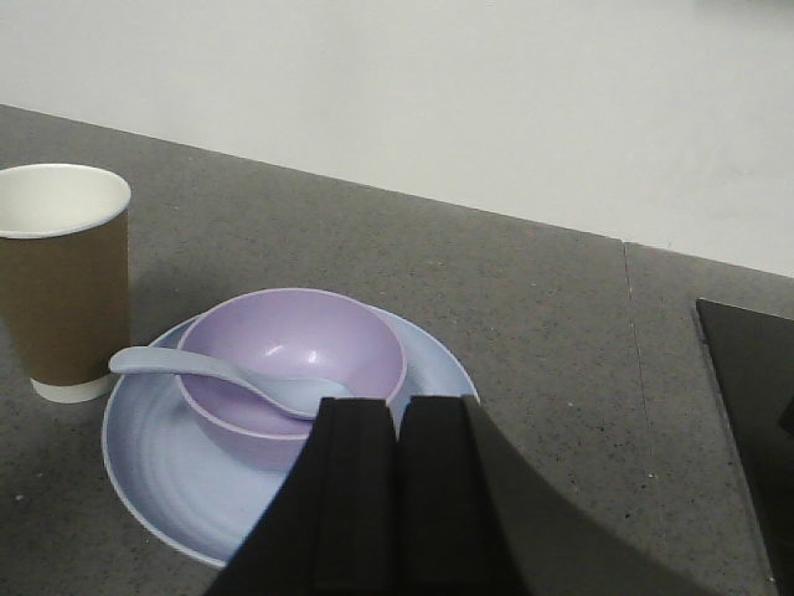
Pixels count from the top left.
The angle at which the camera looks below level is 34°.
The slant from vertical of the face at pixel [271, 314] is 25°.
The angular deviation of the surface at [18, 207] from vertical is 13°.
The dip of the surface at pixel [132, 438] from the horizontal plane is 36°.
